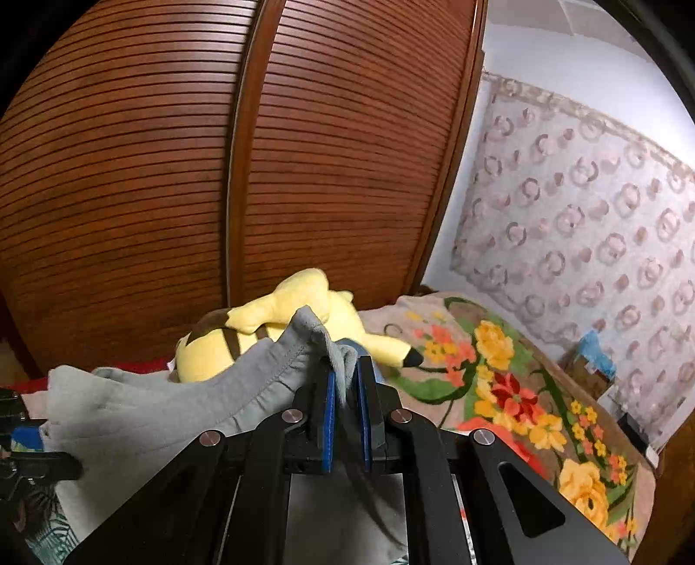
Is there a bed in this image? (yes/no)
Yes
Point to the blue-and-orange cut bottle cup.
Not in the image
